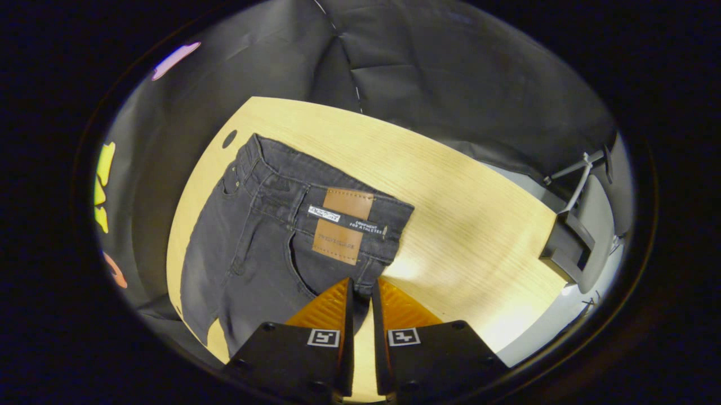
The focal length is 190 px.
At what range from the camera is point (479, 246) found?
11.8cm

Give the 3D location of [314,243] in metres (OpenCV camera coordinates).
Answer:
(-0.043, 0.037, 0.156)

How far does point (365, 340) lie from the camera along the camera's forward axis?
0.390 feet

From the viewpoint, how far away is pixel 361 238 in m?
0.15

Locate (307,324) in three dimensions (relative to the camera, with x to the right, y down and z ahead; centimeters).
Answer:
(-2.8, 6.8, 7.1)

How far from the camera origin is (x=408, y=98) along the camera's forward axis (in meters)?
0.67

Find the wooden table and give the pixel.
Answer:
[462, 225]

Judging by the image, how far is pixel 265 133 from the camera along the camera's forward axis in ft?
0.87

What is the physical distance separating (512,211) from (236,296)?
0.32m

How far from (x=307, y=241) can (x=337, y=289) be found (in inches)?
2.44

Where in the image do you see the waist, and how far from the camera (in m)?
[315,197], 0.170 m

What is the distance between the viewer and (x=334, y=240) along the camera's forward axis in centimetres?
15.1

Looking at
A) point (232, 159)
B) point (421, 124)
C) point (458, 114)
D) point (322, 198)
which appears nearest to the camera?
point (322, 198)

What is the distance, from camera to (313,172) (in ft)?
0.60

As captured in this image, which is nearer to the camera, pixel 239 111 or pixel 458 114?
pixel 239 111

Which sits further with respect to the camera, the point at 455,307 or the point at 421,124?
the point at 421,124

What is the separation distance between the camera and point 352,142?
180 mm

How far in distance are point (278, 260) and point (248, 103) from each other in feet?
1.77

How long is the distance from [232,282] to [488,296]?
0.28 meters
